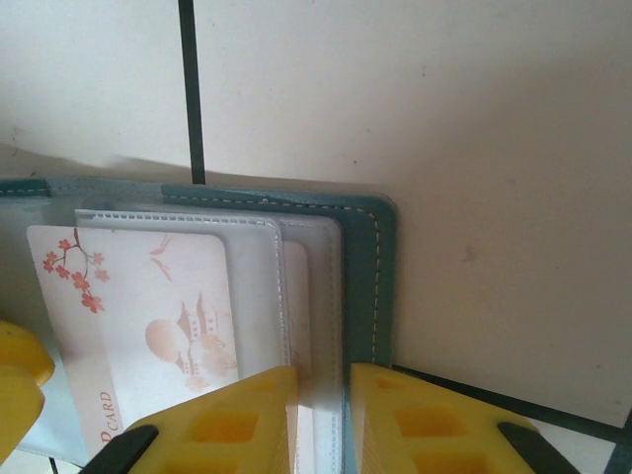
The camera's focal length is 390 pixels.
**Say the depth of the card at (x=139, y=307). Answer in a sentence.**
I'd say 10.0 centimeters.

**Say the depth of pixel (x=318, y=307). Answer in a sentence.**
I'd say 8.7 centimeters.

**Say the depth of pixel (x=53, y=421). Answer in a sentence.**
I'd say 13.4 centimeters.

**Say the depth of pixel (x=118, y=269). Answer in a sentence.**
I'd say 9.8 centimeters.

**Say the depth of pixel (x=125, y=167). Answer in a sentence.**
I'd say 10.4 centimeters.

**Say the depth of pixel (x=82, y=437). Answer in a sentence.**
I'd say 13.1 centimeters.

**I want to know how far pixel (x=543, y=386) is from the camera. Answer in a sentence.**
I'd estimate 7.9 centimeters.

